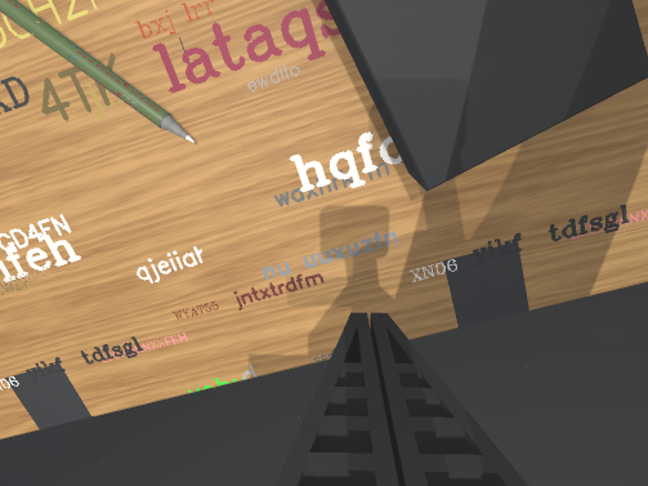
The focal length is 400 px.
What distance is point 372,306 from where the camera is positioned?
0.208m

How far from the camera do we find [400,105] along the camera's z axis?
0.136m

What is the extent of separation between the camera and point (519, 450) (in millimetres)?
499

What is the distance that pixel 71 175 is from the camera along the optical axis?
0.628 feet

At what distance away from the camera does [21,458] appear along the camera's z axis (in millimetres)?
1121

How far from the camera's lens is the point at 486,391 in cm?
60.4

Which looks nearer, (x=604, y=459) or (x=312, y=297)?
(x=312, y=297)

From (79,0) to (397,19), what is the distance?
13.5 centimetres

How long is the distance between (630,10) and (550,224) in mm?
92

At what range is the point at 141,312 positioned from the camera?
8.43 inches

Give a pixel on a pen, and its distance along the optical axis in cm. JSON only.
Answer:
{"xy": [88, 65], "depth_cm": 16.8}

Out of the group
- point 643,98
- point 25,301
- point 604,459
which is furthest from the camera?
point 604,459

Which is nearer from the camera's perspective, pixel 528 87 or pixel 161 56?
pixel 528 87

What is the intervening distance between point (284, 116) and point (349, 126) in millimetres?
30

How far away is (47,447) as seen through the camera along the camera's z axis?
1.105 meters

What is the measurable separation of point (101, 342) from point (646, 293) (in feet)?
2.753

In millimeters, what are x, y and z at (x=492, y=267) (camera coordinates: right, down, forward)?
(84, 12, 198)

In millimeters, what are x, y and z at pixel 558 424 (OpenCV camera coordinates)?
(303, 235, 516)
